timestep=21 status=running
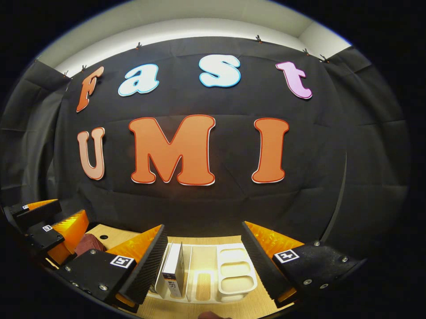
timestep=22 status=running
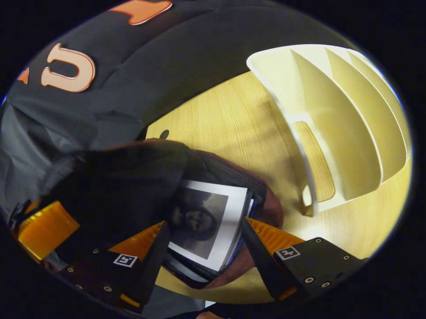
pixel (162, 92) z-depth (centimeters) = 45.5
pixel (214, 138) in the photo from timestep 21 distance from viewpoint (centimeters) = 17.9
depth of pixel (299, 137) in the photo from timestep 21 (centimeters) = 18.4
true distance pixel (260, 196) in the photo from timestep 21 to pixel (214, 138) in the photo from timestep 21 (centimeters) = 11.2
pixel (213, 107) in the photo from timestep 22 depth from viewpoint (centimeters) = 42.9
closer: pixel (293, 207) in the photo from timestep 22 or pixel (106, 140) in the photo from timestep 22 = pixel (293, 207) in the photo from timestep 22
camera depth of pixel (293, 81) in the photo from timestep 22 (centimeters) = 20.8
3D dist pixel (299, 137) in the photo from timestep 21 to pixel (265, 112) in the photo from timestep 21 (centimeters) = 6.4
